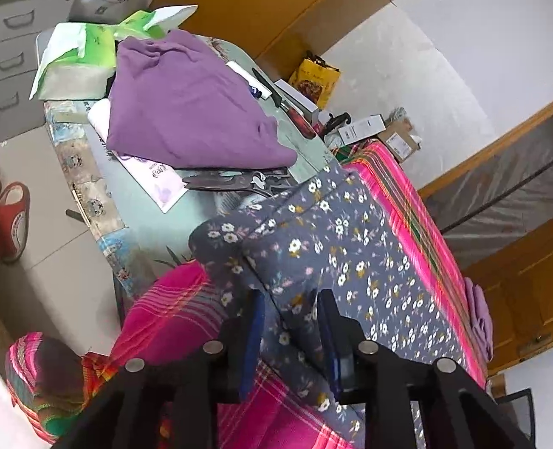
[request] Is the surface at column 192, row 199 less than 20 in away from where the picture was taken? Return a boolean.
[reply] true
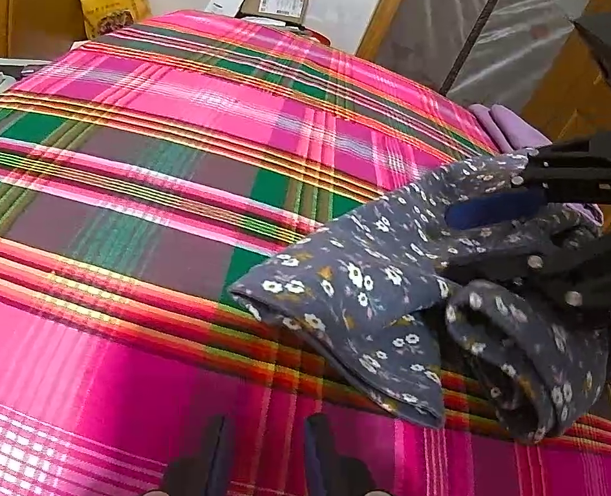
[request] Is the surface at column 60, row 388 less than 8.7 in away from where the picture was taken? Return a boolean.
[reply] true
